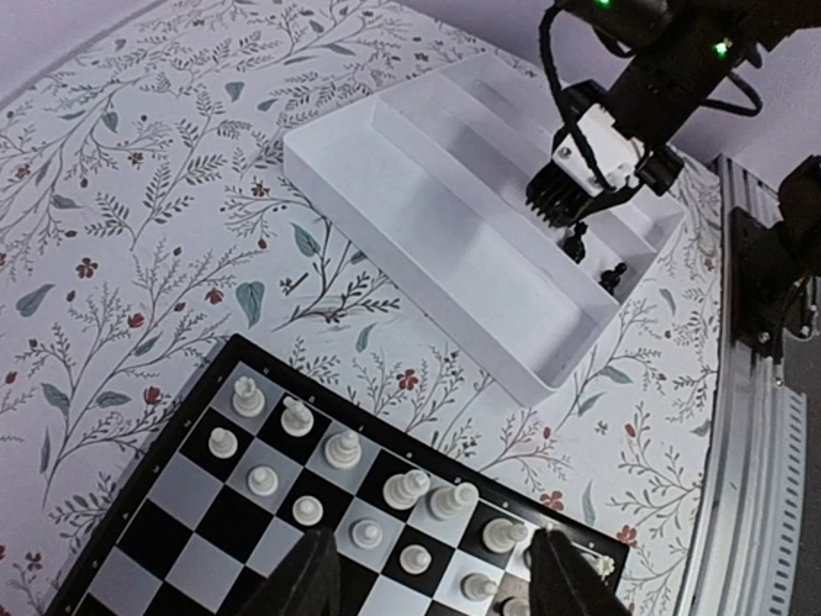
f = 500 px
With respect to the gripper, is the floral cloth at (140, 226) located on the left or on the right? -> Left, judging by the image.
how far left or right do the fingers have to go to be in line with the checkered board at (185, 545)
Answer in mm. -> Should be 128 millimeters left.
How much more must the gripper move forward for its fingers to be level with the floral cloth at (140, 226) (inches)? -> It's 9.6 inches.
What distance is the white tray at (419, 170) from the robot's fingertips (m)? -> Looks like 0.351 meters.
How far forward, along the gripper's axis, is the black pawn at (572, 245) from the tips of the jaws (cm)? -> 31.2 centimeters.
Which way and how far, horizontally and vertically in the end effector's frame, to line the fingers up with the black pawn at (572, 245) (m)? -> You'd move 0.111 meters right and 0.041 meters down.
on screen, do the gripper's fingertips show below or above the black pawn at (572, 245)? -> In the picture, the gripper's fingertips are below the black pawn at (572, 245).
